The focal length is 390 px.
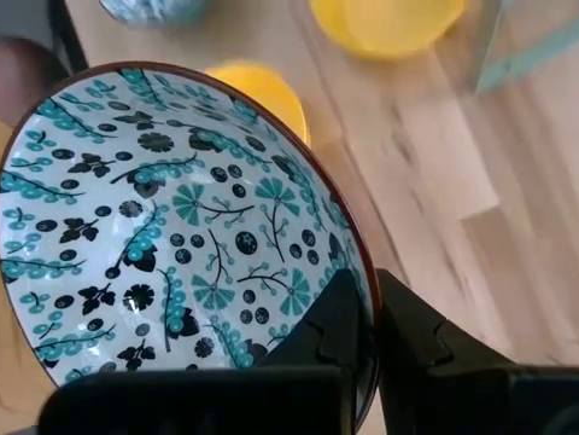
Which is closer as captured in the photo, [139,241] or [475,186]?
[139,241]

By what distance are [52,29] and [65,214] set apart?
41.4 cm

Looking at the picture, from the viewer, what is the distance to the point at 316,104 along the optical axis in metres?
0.341

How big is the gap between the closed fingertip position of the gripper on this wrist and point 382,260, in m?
0.224

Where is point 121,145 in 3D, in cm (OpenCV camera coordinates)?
(-5.9, -2.5, 14.5)

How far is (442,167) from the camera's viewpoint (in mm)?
301

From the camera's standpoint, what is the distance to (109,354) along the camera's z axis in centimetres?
15.8

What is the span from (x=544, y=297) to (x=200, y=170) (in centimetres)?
26.8

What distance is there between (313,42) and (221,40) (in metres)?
0.093

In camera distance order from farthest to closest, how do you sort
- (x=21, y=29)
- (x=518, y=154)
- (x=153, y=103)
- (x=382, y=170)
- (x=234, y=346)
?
(x=21, y=29) → (x=382, y=170) → (x=518, y=154) → (x=234, y=346) → (x=153, y=103)

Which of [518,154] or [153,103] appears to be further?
[518,154]

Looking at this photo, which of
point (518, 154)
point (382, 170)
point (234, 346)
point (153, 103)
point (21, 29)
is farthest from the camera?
point (21, 29)

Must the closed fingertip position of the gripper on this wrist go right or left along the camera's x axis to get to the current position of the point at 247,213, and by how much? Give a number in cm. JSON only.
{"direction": "left", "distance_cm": 3.7}

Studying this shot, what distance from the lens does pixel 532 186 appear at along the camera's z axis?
10.86 inches

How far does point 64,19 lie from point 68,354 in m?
0.434

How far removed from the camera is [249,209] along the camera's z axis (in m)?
0.147

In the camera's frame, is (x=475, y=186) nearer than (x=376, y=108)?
Yes

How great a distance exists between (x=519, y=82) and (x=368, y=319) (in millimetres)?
273

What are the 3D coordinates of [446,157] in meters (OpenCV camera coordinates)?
(0.124, -0.047, 0.300)

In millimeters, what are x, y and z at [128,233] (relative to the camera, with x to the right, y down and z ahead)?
(-63, 6, 162)

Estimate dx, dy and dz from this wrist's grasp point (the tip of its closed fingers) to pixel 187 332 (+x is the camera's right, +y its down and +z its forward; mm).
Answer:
(-62, 27, 52)

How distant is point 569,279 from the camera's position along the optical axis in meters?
0.268

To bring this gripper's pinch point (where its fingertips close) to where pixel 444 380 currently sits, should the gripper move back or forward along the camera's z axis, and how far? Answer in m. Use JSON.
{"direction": "back", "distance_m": 0.058}

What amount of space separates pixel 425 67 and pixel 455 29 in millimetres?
35

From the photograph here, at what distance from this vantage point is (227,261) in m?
0.156

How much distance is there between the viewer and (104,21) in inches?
17.09

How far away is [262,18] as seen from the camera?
35.9 centimetres
